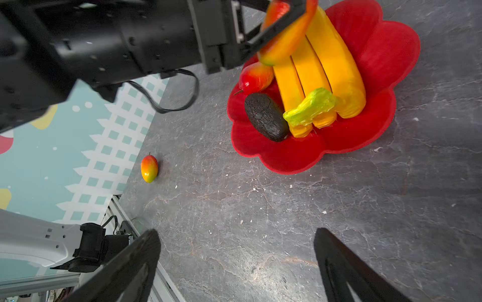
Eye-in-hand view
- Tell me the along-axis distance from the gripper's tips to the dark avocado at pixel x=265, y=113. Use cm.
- approx. 20 cm
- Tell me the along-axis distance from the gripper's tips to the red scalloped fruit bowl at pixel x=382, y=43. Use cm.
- approx. 17 cm
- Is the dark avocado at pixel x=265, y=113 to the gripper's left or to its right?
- right
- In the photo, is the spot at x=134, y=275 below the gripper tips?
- yes
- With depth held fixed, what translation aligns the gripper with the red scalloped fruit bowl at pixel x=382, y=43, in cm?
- right by 18 cm, up by 10 cm
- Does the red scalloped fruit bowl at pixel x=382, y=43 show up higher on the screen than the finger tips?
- yes
